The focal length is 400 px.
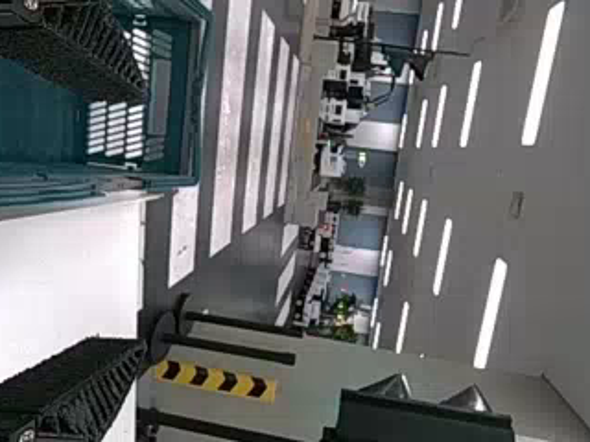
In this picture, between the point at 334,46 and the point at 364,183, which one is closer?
the point at 334,46

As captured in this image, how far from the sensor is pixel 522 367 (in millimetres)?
3306

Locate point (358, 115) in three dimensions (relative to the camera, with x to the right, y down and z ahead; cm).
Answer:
(157.5, -263.1, 988.1)

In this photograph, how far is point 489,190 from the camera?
4.735 meters

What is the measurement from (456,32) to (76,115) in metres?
8.625

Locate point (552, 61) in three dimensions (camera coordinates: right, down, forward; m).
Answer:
(2.316, -1.440, 3.549)

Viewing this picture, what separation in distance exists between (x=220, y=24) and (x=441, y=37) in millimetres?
7753

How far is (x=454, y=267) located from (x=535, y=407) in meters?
3.313

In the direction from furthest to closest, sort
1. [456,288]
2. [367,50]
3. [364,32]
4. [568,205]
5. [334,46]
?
[367,50]
[364,32]
[334,46]
[456,288]
[568,205]

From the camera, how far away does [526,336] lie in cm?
333.3

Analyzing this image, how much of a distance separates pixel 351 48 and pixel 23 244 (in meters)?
9.156

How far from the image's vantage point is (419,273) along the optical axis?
798.2cm

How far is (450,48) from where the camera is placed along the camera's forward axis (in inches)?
311.20

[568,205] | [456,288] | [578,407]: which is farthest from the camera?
[456,288]

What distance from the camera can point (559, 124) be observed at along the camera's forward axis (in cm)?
327.6

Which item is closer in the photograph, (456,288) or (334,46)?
(456,288)

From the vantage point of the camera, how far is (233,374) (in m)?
2.514

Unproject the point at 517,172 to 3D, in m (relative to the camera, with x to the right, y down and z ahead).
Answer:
(2.245, -0.495, 4.005)

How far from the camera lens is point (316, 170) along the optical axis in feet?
31.007

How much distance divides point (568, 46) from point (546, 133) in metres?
0.717

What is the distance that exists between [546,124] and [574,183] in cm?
82.3

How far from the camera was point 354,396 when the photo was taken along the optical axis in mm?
1718

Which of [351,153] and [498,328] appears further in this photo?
[351,153]
